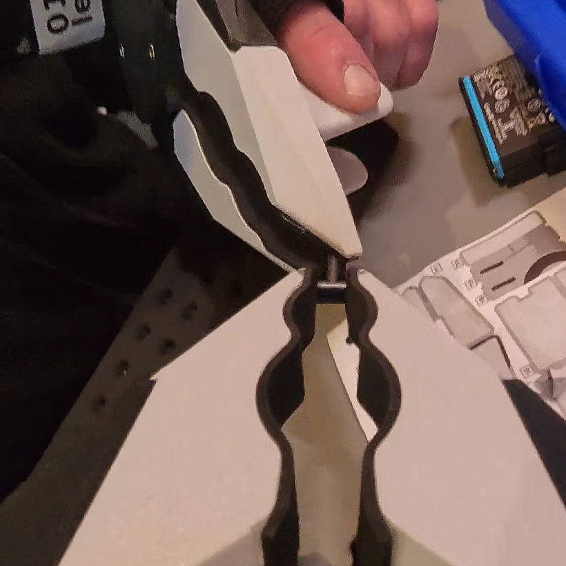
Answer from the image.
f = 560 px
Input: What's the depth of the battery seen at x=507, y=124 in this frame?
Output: 9.3 inches
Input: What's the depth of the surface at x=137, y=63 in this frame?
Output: 9.0 inches
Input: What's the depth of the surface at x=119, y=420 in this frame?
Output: 3.4 inches
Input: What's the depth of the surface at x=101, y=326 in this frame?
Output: 12.9 inches
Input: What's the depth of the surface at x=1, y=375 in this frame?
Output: 11.3 inches
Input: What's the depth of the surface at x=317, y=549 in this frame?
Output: 8.5 inches
